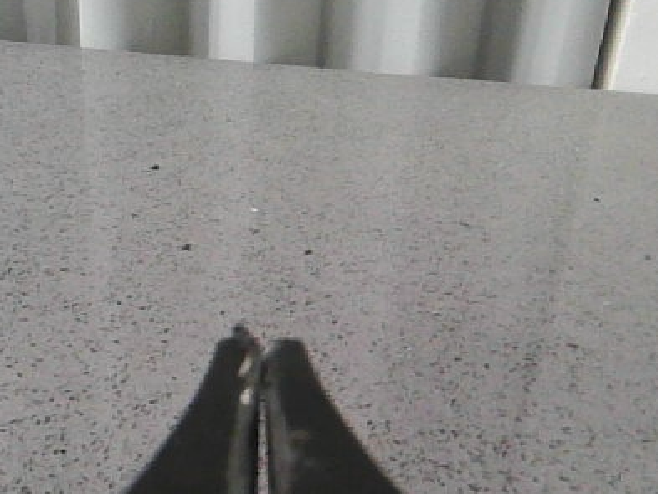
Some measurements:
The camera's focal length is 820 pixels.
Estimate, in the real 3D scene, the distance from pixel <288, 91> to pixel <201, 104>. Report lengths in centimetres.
7.5 cm
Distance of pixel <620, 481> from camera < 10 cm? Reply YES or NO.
NO
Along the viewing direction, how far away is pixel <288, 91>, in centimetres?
61.5 cm
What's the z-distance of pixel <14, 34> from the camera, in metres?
0.696 m
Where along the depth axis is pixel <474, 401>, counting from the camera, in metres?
0.327 m
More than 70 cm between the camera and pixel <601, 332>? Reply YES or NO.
NO
